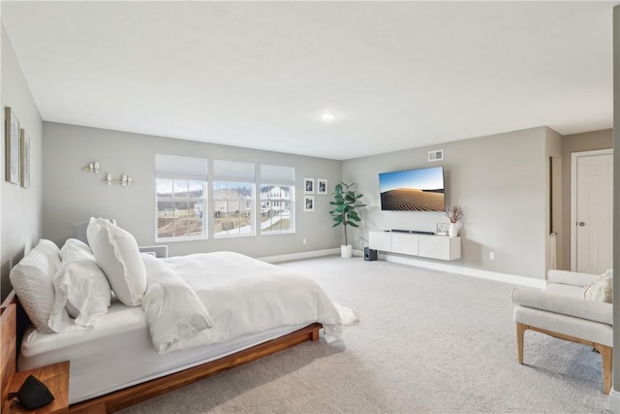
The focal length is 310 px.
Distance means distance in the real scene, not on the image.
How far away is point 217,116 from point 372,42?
8.32ft

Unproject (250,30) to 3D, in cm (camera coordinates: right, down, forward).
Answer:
(-41, -122, 212)

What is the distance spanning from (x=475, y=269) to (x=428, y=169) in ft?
6.66

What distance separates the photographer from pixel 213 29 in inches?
82.7

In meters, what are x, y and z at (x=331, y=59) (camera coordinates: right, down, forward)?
(0.18, -1.22, 2.53)

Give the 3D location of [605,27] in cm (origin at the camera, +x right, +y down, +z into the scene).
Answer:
(205, -124, 212)

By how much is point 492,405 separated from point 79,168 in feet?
18.5

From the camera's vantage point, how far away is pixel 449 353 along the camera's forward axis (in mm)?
2652

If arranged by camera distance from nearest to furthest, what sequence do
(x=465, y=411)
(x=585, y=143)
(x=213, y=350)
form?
(x=465, y=411) → (x=213, y=350) → (x=585, y=143)

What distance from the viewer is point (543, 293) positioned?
234cm

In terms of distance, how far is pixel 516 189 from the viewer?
5035mm

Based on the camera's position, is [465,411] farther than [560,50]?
No

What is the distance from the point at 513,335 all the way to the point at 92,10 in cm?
428

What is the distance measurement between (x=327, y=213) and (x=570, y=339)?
19.1 ft

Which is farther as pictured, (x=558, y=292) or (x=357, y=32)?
(x=558, y=292)

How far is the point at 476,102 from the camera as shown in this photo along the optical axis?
3580 mm

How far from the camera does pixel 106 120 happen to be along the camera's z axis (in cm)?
432

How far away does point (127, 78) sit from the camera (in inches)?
113

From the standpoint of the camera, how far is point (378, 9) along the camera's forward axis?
74.3 inches

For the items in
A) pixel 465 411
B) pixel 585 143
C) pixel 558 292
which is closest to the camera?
pixel 465 411

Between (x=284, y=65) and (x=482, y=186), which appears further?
(x=482, y=186)

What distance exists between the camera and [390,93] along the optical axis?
3.29 metres

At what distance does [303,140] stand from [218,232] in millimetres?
2444
